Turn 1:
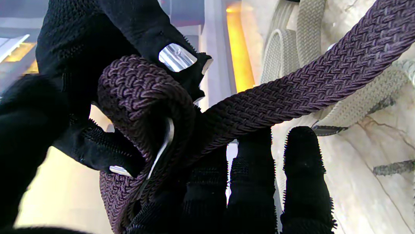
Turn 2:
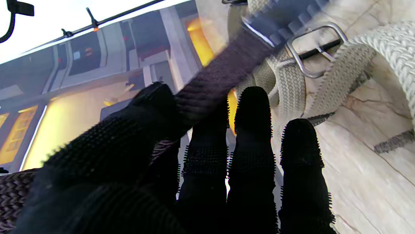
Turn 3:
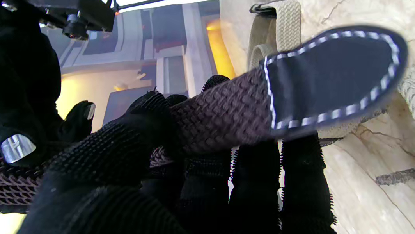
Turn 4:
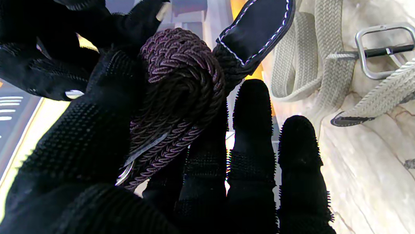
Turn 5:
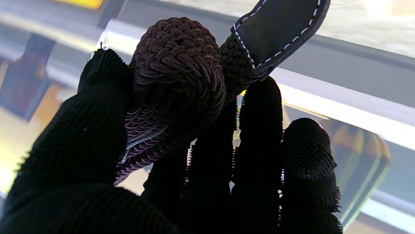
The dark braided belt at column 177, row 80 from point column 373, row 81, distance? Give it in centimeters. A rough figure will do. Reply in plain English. The distance is about 44 cm.
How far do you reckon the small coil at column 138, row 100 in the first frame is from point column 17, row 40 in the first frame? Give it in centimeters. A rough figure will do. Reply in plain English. Around 98 cm.
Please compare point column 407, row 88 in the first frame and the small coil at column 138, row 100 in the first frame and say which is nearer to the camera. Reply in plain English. the small coil at column 138, row 100 in the first frame
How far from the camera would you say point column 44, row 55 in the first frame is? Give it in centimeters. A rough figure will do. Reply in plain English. Roughly 12 cm from the viewpoint.
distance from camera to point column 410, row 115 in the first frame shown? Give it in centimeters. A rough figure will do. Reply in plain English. I'd estimate 16 cm.
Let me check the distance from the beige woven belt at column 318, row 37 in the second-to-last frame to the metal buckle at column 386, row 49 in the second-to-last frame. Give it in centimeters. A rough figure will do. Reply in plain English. Close to 9 cm.
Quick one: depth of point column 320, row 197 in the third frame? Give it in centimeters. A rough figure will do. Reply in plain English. It's 10 cm away.
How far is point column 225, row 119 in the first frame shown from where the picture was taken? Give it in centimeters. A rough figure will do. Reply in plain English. 11 cm, roughly.
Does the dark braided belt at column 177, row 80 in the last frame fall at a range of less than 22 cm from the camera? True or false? true
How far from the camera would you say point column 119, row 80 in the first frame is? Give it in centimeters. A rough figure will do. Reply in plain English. 9 cm, roughly.
